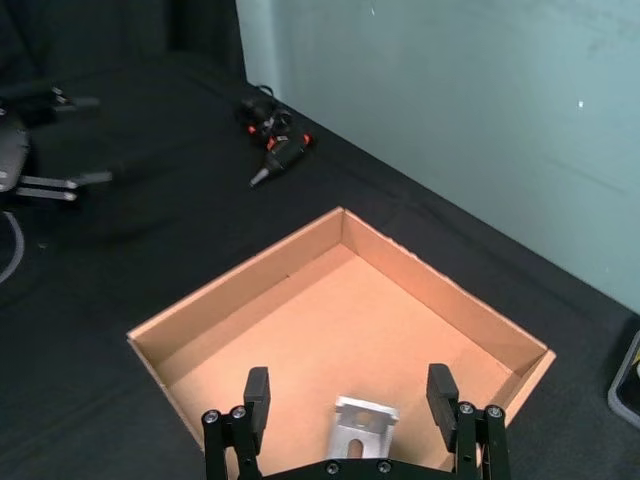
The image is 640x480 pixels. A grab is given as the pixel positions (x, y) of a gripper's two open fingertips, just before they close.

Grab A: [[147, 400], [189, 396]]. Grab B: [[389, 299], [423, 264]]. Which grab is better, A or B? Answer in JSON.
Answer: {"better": "B", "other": "slips"}

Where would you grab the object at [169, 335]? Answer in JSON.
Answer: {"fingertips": [[465, 391], [536, 456]]}

